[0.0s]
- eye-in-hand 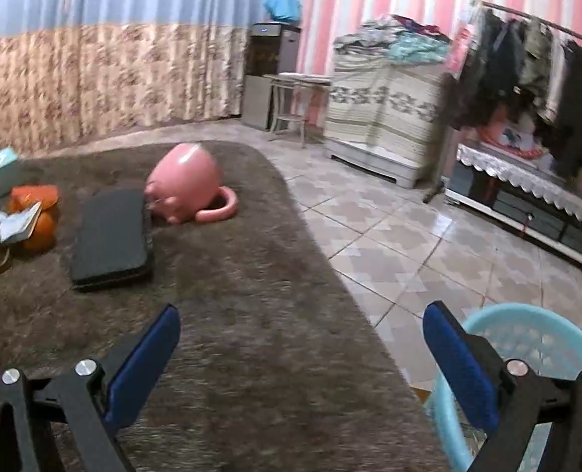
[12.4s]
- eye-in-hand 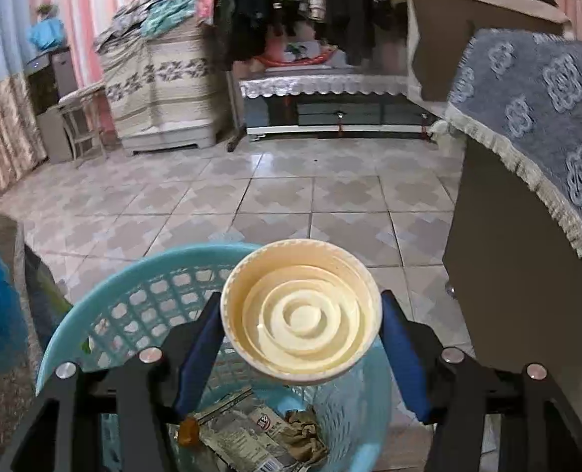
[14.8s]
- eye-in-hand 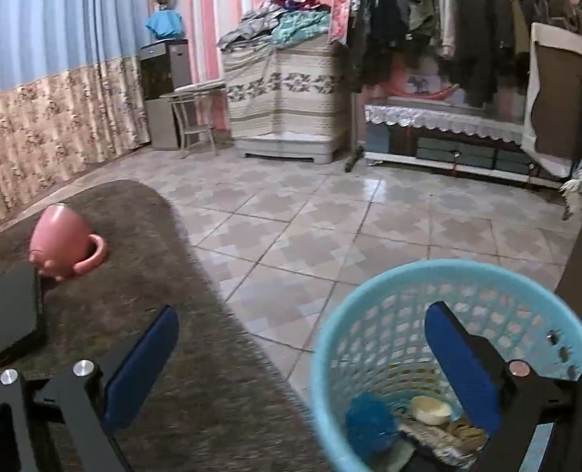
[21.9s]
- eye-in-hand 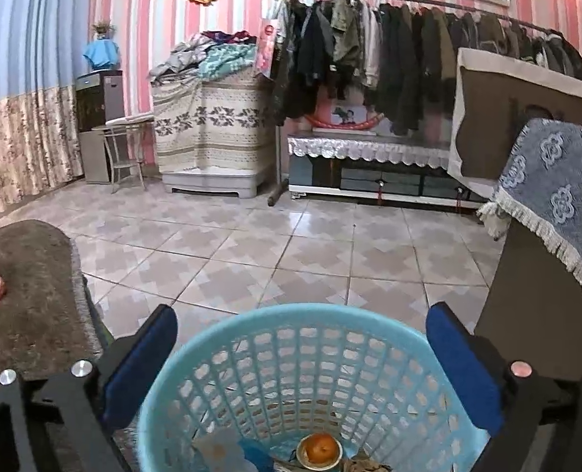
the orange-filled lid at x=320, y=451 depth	329 millimetres
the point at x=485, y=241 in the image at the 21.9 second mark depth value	1441 millimetres
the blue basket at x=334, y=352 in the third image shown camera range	217 millimetres
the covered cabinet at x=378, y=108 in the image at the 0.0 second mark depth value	1770 millimetres
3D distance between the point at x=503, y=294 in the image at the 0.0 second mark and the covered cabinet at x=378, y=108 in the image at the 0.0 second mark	1336 millimetres
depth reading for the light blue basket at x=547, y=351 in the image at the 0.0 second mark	246 millimetres
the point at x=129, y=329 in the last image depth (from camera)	900 millimetres
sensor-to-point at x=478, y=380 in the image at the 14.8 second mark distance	66 millimetres
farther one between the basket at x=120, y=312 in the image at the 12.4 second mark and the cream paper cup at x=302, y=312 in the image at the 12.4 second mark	the basket
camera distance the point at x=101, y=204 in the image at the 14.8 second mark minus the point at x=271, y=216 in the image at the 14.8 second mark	-995 millimetres
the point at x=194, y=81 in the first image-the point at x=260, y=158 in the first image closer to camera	the point at x=260, y=158 in the first image
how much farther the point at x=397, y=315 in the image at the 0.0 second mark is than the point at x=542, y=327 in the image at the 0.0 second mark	683 millimetres
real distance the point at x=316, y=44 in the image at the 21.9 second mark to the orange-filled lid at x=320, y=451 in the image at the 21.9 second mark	1747 millimetres
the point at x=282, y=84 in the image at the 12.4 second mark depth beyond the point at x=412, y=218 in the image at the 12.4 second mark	542 millimetres
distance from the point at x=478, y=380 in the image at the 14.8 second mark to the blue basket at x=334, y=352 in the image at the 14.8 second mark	159 millimetres
